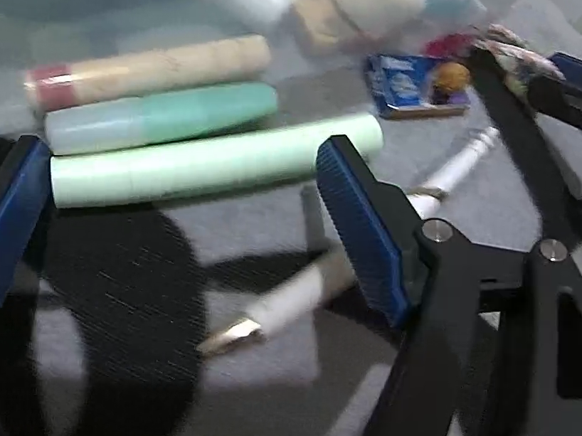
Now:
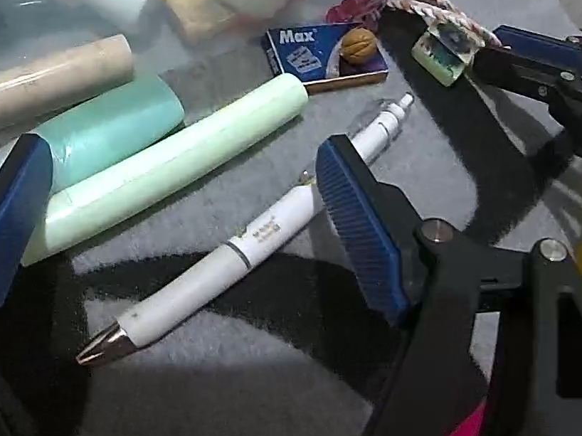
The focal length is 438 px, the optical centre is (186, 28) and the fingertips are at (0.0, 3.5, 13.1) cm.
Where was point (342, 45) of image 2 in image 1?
[438, 76]
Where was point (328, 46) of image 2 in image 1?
[422, 76]
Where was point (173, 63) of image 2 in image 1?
[295, 71]
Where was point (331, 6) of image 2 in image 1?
[429, 40]
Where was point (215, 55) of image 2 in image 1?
[332, 69]
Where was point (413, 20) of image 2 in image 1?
[492, 63]
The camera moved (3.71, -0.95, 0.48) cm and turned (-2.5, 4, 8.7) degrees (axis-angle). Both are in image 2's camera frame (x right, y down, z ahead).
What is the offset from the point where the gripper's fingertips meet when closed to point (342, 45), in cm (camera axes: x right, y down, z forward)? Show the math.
Match in image 1: (438, 76)
Lens distortion: too large to triangulate
Depth by eye ~ 16.4 cm
Right of the camera ~ 6.1 cm
Down from the camera ~ 0.6 cm
Offset = (right, down, depth) - fingertips = (6.1, 0.6, 16.4) - (0.0, 3.5, 13.1) = (6.1, -2.9, 3.3) cm
Would closing now pinch that exact spot? no
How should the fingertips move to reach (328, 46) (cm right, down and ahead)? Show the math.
Match in image 1: (422, 76)
Lens distortion: too large to triangulate
Depth by eye ~ 17.0 cm
Right of the camera ~ 5.7 cm
Down from the camera ~ 0.7 cm
Offset = (right, down, depth) - fingertips = (5.7, 0.7, 17.0) - (0.0, 3.5, 13.1) = (5.7, -2.8, 3.9) cm
Would closing now pinch that exact spot? no
